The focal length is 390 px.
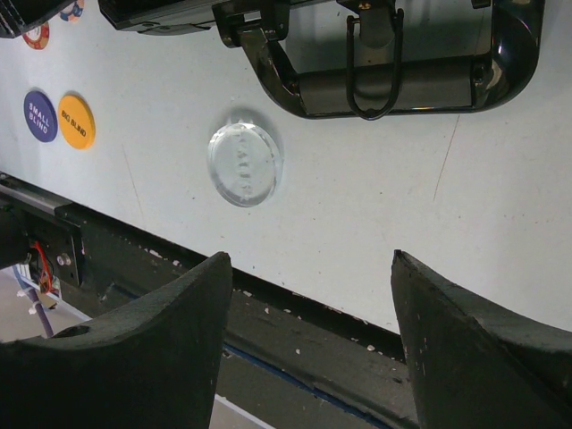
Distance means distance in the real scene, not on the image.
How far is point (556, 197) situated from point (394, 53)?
104 millimetres

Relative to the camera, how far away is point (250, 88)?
251mm

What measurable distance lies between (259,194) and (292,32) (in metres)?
0.104

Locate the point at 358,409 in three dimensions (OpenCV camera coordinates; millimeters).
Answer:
(54, 143, 276)

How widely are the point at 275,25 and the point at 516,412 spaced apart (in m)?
0.183

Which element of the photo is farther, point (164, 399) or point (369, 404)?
point (369, 404)

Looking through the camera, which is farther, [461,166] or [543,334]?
[461,166]

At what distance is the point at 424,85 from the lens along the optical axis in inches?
6.85

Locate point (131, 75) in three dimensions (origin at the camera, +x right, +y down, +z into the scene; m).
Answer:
(-0.119, -0.108, 0.305)

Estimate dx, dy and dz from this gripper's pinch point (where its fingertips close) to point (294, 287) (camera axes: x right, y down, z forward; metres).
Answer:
(-0.003, 0.035, 0.130)

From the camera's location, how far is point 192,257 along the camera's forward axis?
0.331 metres

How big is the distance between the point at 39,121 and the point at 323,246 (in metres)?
0.313

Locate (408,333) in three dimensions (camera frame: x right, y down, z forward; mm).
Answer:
(39, 38, 119)

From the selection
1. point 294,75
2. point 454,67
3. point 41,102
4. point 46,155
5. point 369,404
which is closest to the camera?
point 454,67

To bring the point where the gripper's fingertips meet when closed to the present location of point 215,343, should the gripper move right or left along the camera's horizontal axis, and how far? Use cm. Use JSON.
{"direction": "left", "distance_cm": 3.2}

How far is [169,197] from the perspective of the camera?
0.323m

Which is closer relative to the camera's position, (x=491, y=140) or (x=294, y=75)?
(x=491, y=140)

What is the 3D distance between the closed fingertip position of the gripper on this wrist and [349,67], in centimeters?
10.1

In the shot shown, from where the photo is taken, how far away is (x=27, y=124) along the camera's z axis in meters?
0.404

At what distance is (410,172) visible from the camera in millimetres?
210

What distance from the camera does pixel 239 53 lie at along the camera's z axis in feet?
0.812

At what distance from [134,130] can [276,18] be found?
181mm

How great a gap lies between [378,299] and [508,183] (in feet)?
0.346

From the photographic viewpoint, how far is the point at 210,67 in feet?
0.863

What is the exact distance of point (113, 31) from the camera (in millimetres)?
302

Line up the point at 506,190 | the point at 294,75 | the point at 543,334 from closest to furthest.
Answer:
the point at 543,334, the point at 506,190, the point at 294,75

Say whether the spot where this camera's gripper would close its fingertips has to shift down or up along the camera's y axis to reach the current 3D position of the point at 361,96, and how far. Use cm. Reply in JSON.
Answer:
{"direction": "up", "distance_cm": 7.7}
